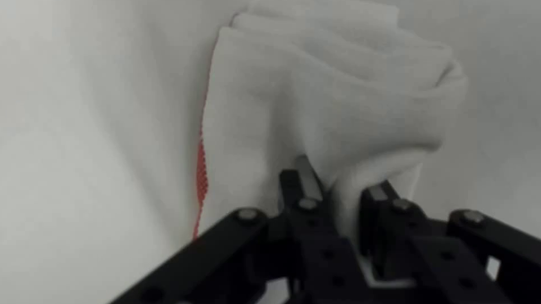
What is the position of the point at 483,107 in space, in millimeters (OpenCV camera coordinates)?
(92, -19, 184)

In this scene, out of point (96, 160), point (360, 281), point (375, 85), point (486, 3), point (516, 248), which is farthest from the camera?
point (96, 160)

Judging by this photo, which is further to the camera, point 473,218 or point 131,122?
point 131,122

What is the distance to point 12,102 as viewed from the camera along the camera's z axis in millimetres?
194

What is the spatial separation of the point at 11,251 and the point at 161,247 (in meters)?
0.081

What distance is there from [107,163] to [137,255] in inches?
1.95

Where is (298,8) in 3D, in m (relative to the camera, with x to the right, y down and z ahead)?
(0.012, -0.060, 0.173)

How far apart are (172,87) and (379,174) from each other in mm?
100

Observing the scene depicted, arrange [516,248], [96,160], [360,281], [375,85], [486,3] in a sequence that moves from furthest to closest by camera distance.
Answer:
[96,160] → [486,3] → [375,85] → [516,248] → [360,281]

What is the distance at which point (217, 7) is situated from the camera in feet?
0.591

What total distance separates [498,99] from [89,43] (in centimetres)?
18.3

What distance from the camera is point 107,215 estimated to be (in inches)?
8.03

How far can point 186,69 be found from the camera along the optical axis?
18.7 centimetres

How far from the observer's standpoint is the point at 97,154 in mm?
197

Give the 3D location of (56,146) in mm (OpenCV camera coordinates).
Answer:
(-104, -3, 198)

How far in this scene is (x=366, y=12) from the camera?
17.1 centimetres

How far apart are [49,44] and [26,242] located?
4.02 inches

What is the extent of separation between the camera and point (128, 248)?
0.208m

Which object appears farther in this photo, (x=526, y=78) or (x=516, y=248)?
(x=526, y=78)

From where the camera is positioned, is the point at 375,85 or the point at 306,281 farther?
the point at 375,85

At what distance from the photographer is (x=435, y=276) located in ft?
0.308

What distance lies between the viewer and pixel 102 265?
21.0 centimetres

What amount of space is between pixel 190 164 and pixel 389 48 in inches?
4.01
